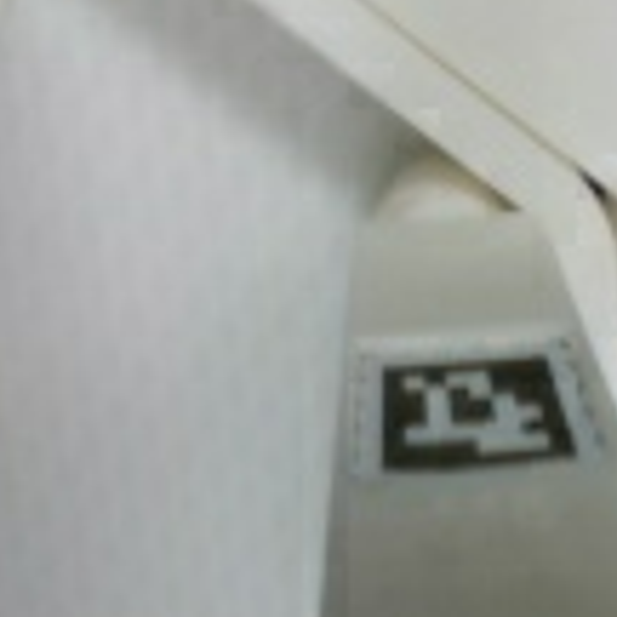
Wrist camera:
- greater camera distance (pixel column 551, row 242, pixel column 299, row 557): pixel column 299, row 557
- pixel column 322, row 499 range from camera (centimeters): 18.8
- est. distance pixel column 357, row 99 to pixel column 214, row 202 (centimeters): 3.0
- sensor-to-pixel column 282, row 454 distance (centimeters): 18.7
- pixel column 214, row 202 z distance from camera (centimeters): 18.2
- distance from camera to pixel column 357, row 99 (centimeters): 17.6
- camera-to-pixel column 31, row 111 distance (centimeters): 18.3
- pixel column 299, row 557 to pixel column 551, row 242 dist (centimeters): 7.0
